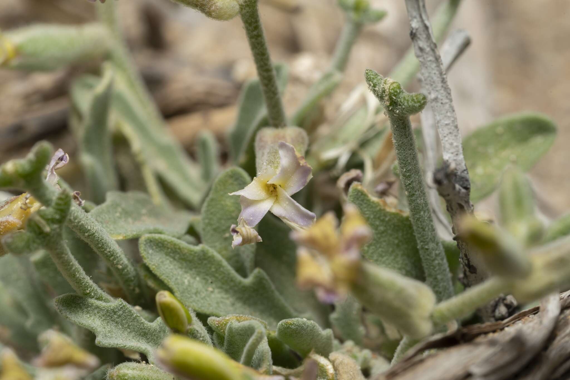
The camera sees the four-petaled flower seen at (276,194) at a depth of 8.8 cm.
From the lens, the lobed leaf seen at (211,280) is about 9.2 cm away.
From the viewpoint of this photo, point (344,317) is 9.5 cm away.
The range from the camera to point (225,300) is 9.2 cm.
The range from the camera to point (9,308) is 10.8 cm.
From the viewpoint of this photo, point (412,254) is 9.3 cm away.
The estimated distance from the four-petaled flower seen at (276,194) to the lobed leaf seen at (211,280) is 1.3 cm.
